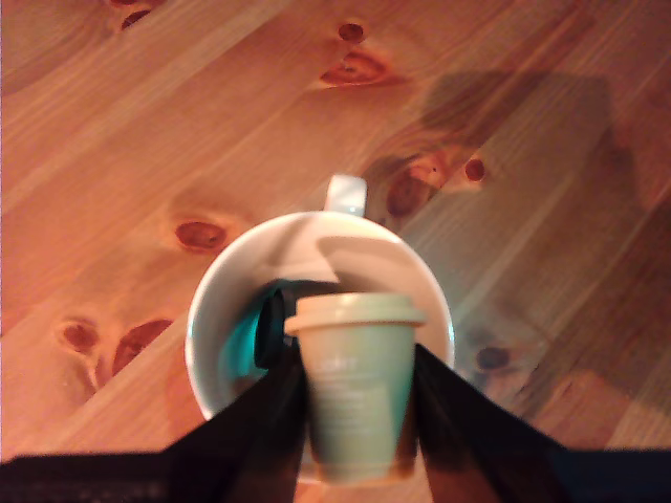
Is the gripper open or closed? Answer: The gripper is closed around an object, with one dark finger on each side of it.
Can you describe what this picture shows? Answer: A gripper holds a small, pale, cup-shaped object with a lid-like rim above a white mug that has something dark inside, on a knotty wooden surface.
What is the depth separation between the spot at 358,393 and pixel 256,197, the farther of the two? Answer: 134 millimetres
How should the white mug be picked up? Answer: Grip it gently by its handle or rim and keep it upright so that nothing inside falls out.
